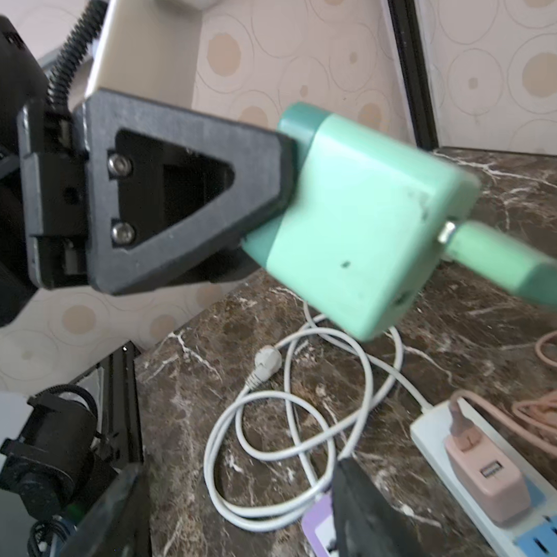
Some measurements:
Would the white strip at x=540, y=522 need a longer hook than the plug at x=364, y=215 to pull it in to the camera? yes
If the plug at x=364, y=215 slides left in the image, does the sideways gap between it and the pink adapter at x=486, y=473 get smaller? no
Relative to the gripper in the camera image, which side does the pink adapter at x=486, y=473 leave unoccupied, left or right? left
If the white strip at x=540, y=522 is tapped gently on its left side as the camera sees it, so it shifts a bit, are the plug at x=364, y=215 and the white strip at x=540, y=522 further apart or closer together afterwards? further apart
If the picture were flipped upside down, would the plug at x=364, y=215 be above the white strip at x=540, y=522? no
